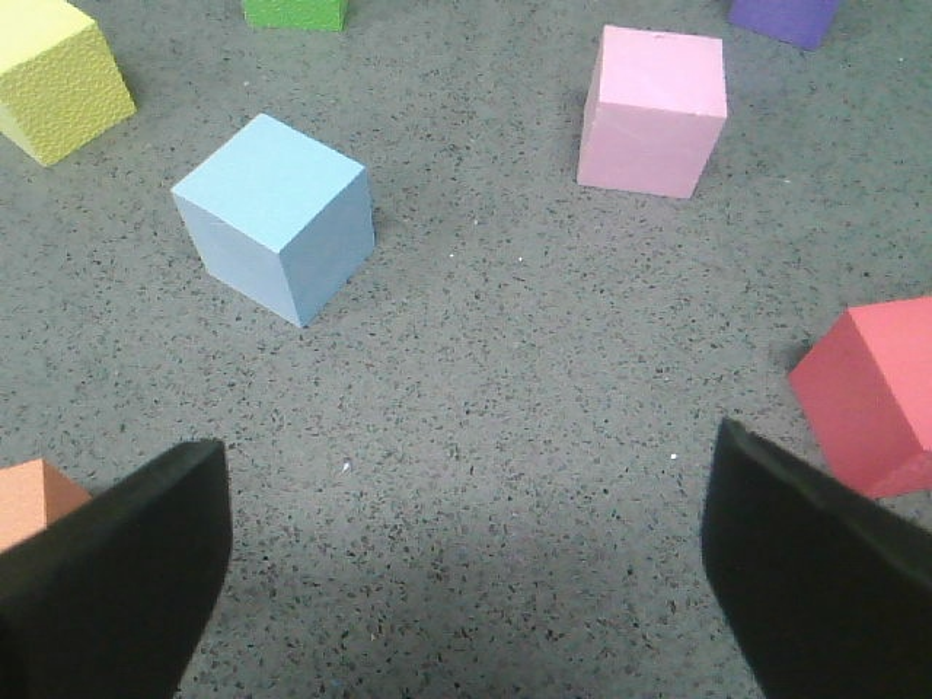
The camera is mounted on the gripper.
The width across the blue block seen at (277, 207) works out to 8.2cm.
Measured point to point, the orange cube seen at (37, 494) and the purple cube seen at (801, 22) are 48.2cm apart.
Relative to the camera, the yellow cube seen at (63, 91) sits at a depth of 37.1cm.
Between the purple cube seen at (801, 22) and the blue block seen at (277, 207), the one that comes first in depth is the blue block.
